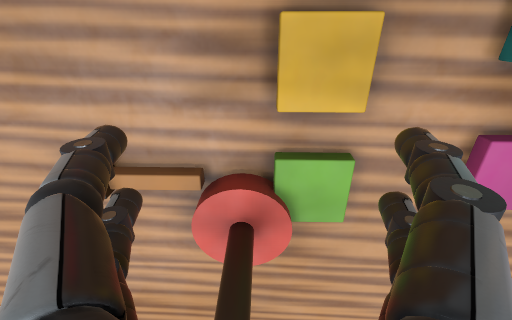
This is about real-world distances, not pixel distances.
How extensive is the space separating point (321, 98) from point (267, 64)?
54 millimetres

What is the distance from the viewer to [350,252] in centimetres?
31.6

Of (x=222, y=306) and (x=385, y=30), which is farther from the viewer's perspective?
(x=385, y=30)

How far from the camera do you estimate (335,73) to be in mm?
203

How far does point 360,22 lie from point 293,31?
4.8 centimetres

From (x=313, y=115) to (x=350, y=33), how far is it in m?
0.073

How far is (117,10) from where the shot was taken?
20.2 cm

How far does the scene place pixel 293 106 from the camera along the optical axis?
8.50 inches

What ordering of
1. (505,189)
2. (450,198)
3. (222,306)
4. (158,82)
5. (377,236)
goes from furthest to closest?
(377,236), (505,189), (158,82), (222,306), (450,198)

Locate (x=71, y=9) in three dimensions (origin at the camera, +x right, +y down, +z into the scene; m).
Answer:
(-0.146, -0.119, 0.203)

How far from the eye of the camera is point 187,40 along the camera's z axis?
0.211 meters

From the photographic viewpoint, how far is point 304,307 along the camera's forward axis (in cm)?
36.8

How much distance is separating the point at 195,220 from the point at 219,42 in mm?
168

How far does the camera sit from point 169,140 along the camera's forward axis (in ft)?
0.830

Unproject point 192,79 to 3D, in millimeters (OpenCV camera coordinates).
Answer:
(-56, -71, 225)

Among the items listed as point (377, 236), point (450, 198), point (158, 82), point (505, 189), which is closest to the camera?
point (450, 198)

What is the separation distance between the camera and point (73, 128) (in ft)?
0.819

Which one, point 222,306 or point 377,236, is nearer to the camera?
point 222,306

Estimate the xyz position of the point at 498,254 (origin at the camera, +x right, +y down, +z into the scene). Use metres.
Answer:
(0.050, 0.019, 0.053)

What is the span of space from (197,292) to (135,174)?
205 millimetres

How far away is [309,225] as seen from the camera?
0.298 meters
